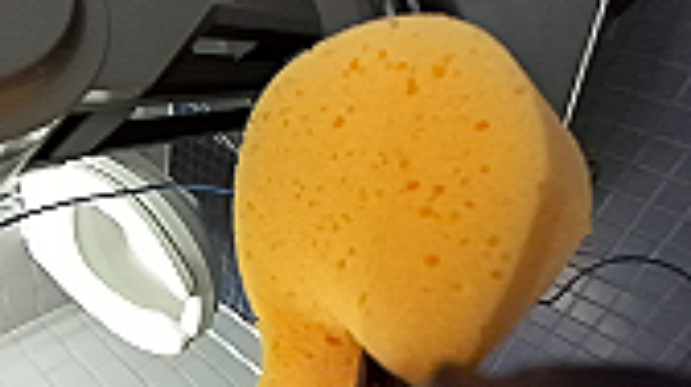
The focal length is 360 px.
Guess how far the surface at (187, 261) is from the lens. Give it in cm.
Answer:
Approximately 66.0 cm.
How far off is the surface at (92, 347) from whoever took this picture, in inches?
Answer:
Approximately 44.8 in.
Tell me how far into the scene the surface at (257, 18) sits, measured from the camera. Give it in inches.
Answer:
Approximately 9.7 in.
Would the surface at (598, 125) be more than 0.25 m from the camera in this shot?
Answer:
Yes.
